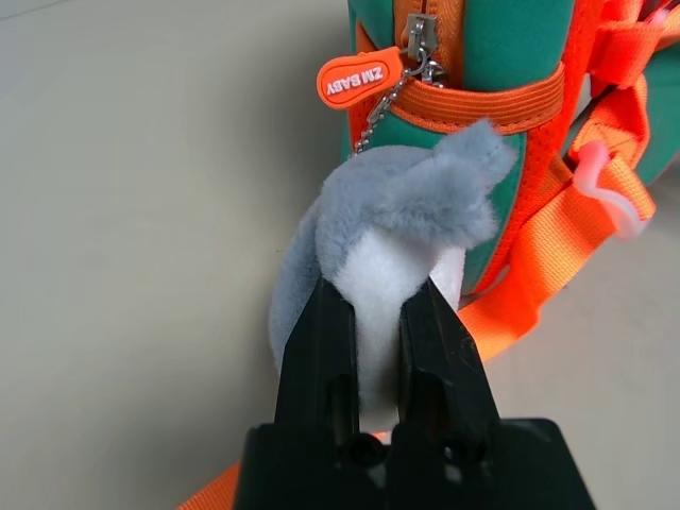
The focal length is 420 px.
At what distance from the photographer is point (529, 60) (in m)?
0.111

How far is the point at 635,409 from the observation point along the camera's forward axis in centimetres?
18.6

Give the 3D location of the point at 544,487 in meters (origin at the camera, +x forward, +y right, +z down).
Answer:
(0.056, 0.028, 0.031)

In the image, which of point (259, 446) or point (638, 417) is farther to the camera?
point (638, 417)

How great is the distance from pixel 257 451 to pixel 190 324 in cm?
12.3

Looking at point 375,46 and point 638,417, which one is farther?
point 638,417

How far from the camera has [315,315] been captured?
0.308 feet

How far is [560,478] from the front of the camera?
0.057m

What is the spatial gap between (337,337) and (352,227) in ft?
0.088

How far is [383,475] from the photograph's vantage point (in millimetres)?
60

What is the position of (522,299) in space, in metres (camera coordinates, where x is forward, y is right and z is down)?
(0.165, 0.072, 0.017)

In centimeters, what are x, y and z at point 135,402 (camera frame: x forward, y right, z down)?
(15.3, -7.5, 5.4)

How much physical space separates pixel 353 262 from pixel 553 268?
0.087 metres

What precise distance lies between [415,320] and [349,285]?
0.058 feet

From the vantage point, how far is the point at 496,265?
0.161 meters

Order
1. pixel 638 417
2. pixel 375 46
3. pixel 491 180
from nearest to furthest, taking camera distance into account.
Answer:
pixel 491 180 < pixel 375 46 < pixel 638 417

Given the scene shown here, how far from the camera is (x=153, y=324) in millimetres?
172

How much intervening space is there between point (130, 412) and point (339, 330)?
0.105m

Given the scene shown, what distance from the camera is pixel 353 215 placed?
101 millimetres

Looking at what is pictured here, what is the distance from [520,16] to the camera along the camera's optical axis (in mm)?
106

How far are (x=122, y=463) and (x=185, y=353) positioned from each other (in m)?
0.043

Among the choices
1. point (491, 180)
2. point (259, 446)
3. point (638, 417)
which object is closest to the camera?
point (259, 446)

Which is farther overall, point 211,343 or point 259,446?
point 211,343
